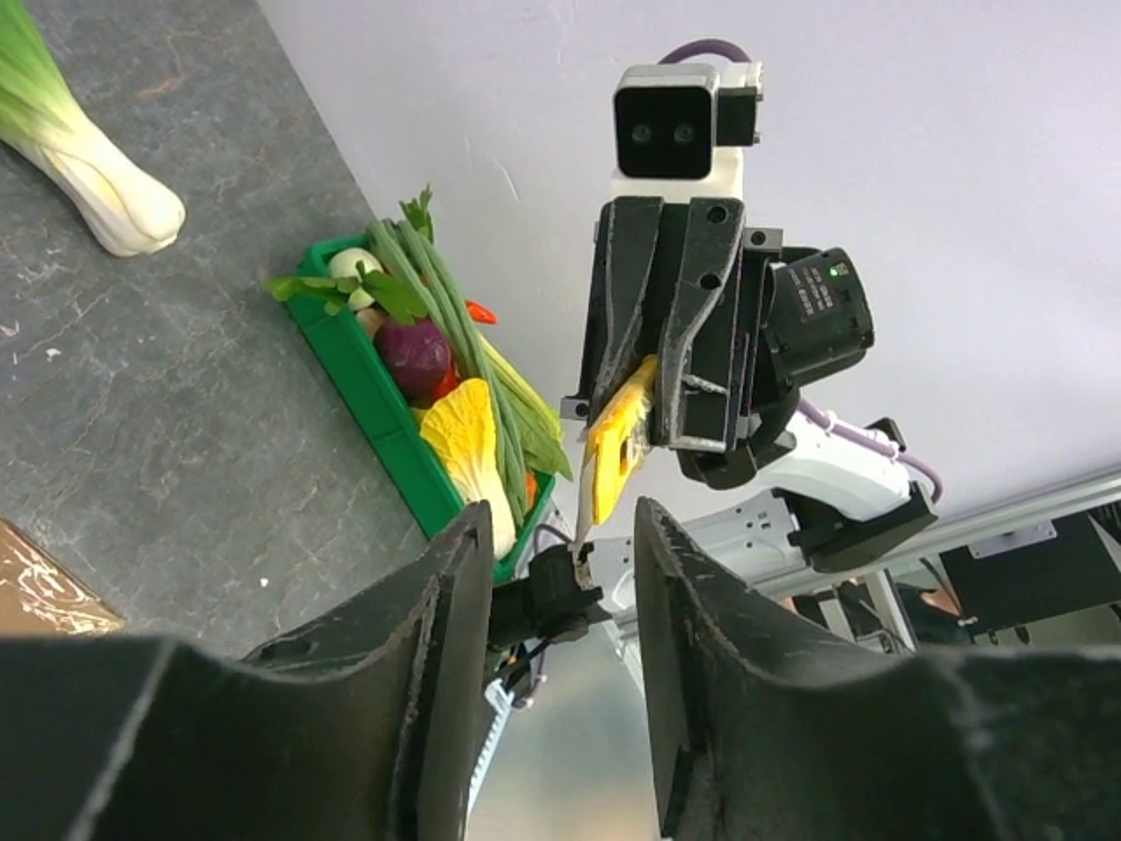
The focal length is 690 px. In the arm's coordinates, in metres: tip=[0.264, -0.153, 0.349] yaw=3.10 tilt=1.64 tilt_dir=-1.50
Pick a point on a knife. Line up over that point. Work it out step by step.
Knife: pixel (619, 438)
Going straight down, the gripper lands: left of the picture
Offset right in the picture: about 0.014 m
Offset up in the picture: about 0.031 m
Picture right, in the arm's axes = (cos(yaw), sin(yaw)) = (cos(3.10), sin(3.10)) = (-0.999, 0.042)
Picture up, in the arm's axes = (-sin(yaw), cos(yaw)) = (-0.042, -0.999)
Move = offset right * picture right + offset up * picture up = 0.014 * (-0.999, 0.042) + 0.031 * (-0.042, -0.999) = (-0.015, -0.030) m
New position = tip + move = (0.264, -0.153) + (-0.015, -0.030) = (0.249, -0.183) m
Length of the move = sqrt((-0.015)^2 + (-0.030)^2) = 0.034 m
Already lined up (within 0.02 m)? 0.034 >= 0.02, so no
